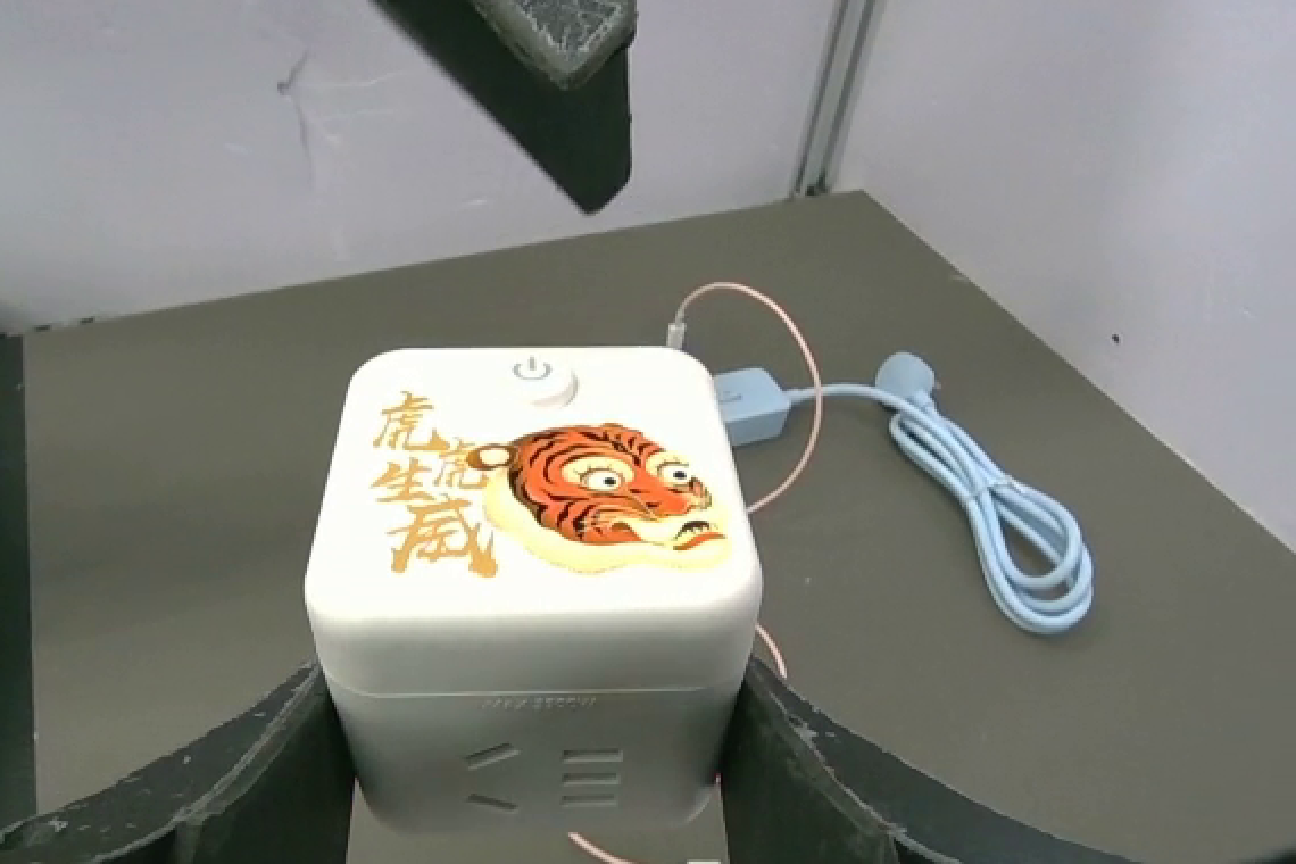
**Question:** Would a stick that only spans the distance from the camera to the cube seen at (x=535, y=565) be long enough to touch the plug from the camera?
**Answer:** no

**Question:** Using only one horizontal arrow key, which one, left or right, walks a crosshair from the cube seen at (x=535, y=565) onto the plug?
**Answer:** right

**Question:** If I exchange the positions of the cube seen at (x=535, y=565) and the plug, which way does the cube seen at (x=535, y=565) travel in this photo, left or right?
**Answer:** right

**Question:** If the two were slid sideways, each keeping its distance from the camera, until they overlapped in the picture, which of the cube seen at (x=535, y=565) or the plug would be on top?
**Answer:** the cube

